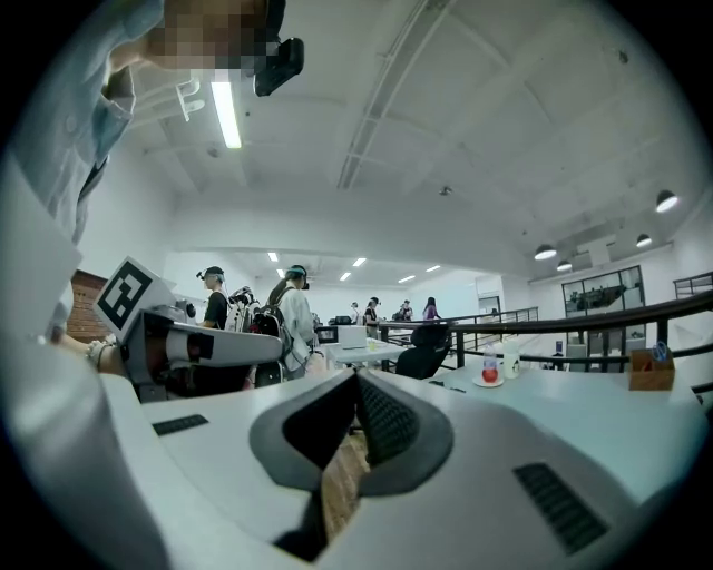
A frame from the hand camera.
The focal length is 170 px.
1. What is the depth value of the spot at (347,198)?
284.7 cm
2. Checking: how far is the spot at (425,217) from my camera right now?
328.2 cm
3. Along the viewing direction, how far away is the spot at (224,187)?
226.9 cm
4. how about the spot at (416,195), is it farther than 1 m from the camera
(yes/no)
Yes
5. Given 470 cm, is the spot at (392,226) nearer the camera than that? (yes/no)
Yes
